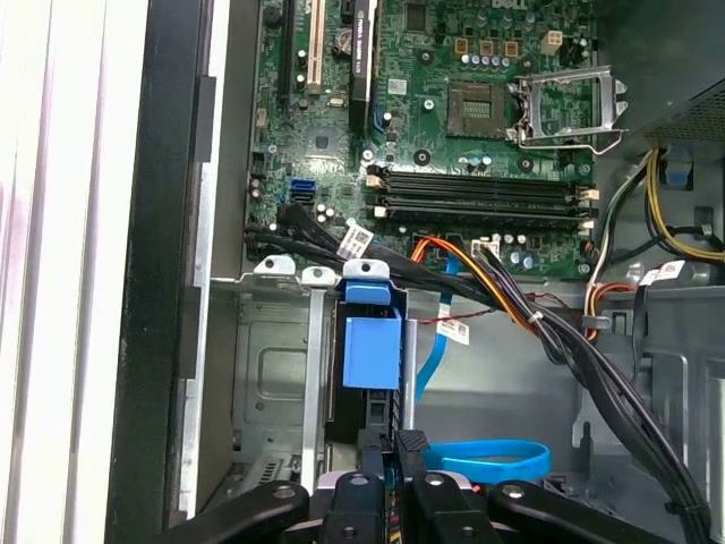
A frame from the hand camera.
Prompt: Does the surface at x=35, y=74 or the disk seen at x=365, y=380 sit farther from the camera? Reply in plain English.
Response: In this photo, of the surface at x=35, y=74 and the disk seen at x=365, y=380, the more distant one is the surface at x=35, y=74.

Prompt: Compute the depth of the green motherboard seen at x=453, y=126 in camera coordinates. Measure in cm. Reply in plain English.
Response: From where the picture was taken, the green motherboard seen at x=453, y=126 is about 31.9 cm away.

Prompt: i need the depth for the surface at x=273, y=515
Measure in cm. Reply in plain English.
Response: The range from the camera to the surface at x=273, y=515 is 9.9 cm.

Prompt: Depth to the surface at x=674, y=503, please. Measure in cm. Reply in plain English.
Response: The camera sees the surface at x=674, y=503 at a depth of 19.9 cm.

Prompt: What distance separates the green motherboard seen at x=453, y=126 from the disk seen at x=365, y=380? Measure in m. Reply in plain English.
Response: The green motherboard seen at x=453, y=126 and the disk seen at x=365, y=380 are 0.221 m apart.

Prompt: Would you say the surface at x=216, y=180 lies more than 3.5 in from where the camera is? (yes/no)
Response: Yes

